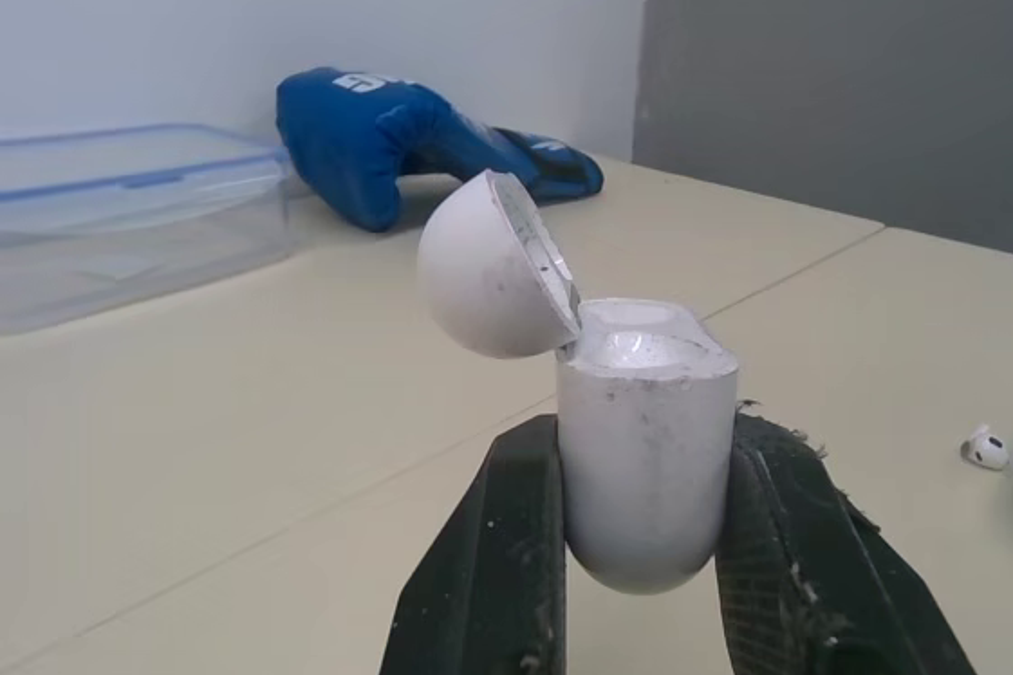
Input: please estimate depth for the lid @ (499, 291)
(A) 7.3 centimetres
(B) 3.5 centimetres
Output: (A)
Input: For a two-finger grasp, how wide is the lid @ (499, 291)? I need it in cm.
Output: 1.5 centimetres
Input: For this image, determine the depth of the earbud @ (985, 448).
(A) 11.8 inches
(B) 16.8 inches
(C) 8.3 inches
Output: (A)
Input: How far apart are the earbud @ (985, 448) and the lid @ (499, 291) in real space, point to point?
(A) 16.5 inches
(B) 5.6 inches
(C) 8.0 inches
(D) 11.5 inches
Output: (D)
